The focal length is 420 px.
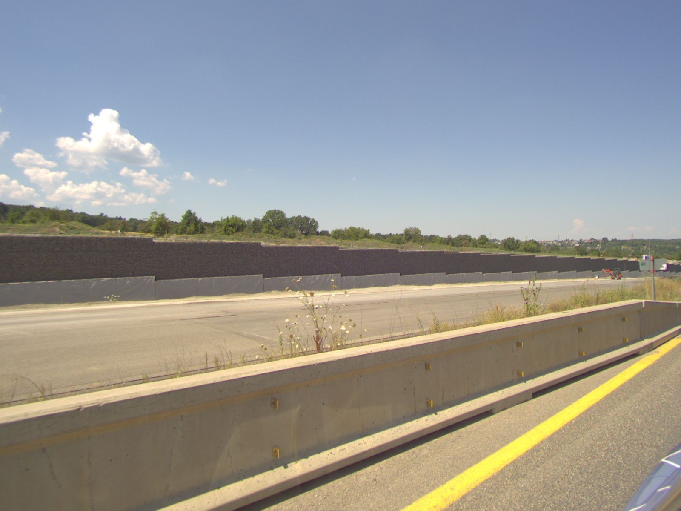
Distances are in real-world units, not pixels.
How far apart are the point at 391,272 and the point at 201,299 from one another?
2636 cm

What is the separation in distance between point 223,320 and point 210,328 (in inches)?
118

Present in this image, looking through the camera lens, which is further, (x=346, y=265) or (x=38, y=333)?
(x=346, y=265)

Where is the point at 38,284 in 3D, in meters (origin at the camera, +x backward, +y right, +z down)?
(-28.40, -20.42, 1.89)

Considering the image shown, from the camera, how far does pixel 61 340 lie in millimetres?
14967

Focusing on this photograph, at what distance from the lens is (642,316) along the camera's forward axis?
6.93 m

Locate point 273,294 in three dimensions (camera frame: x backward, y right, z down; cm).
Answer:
(-3658, -580, 325)

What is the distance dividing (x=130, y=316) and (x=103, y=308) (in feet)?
18.2

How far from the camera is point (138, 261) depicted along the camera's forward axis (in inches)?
1295

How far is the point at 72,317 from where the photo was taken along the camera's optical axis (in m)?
21.6

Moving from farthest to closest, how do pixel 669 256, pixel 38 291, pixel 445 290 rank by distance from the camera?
pixel 445 290
pixel 38 291
pixel 669 256

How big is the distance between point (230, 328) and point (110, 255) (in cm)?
1881

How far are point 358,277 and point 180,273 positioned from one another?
20.4 meters

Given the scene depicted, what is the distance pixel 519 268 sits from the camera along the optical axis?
7518cm

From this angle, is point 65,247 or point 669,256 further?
point 65,247

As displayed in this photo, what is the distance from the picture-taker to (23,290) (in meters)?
27.8

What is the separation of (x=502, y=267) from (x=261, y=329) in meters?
61.1

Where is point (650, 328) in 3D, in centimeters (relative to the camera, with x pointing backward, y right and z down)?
(-711, 517, 117)

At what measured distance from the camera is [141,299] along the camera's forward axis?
108 feet

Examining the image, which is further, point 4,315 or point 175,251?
point 175,251

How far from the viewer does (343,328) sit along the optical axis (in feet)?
59.9

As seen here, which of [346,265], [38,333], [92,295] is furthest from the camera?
[346,265]

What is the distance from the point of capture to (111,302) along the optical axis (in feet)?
93.5
